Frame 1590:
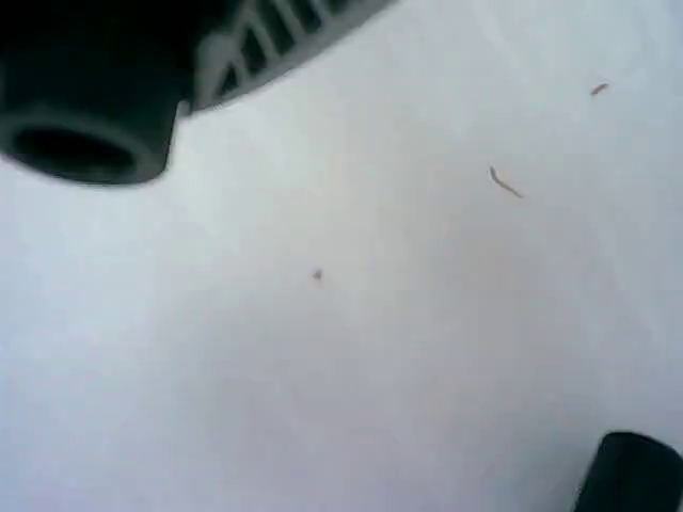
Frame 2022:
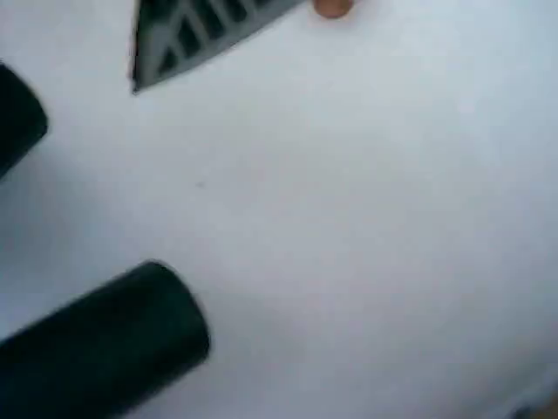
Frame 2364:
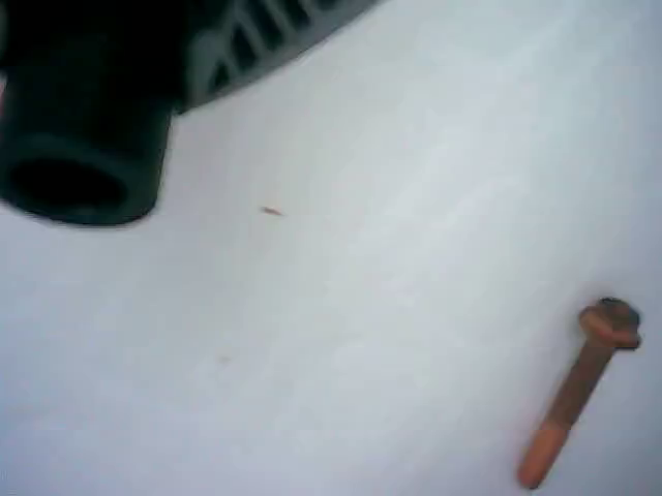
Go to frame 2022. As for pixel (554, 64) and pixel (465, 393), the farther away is pixel (465, 393).
